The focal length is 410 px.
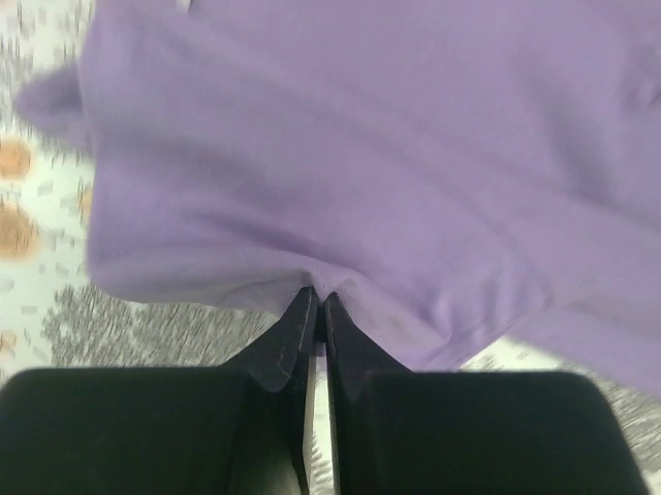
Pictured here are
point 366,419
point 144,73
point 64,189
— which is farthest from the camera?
point 64,189

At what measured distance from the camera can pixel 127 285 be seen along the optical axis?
0.642 feet

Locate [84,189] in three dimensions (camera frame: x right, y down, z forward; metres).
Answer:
(-0.121, -0.032, 0.205)

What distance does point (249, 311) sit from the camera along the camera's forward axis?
21.3 centimetres

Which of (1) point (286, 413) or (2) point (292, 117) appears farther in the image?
(2) point (292, 117)

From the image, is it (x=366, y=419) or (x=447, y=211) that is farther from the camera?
(x=447, y=211)

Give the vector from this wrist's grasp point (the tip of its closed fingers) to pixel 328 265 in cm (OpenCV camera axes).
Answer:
(0.4, -1.1, 3.8)

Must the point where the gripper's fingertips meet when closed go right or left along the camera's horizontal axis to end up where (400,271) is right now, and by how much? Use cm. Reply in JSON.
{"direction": "right", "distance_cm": 3.8}

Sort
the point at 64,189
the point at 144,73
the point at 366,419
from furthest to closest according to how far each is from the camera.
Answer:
the point at 64,189, the point at 144,73, the point at 366,419

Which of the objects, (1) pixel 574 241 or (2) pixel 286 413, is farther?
(1) pixel 574 241

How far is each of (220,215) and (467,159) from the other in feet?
0.384

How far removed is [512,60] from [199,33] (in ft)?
0.458

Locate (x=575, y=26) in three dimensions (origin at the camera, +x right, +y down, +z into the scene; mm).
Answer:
(110, -98, 174)

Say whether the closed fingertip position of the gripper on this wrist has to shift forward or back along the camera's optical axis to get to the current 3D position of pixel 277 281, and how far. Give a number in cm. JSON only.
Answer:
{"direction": "forward", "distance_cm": 3.3}

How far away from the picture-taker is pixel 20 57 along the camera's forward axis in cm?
19.3

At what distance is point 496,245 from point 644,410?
126 mm

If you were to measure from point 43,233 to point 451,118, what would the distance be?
0.214m

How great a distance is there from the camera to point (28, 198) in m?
0.207

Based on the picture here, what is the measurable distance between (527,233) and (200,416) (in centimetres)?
19.2

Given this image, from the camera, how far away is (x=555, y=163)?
0.187 meters

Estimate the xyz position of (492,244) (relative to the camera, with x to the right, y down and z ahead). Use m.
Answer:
(0.080, -0.003, 0.190)

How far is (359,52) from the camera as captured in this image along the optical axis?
0.592 feet

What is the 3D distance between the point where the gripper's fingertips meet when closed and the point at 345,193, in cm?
6.1

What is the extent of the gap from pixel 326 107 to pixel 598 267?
14.8 centimetres

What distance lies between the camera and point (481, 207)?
189mm

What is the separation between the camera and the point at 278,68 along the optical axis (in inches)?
7.12

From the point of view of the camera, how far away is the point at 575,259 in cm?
19.0
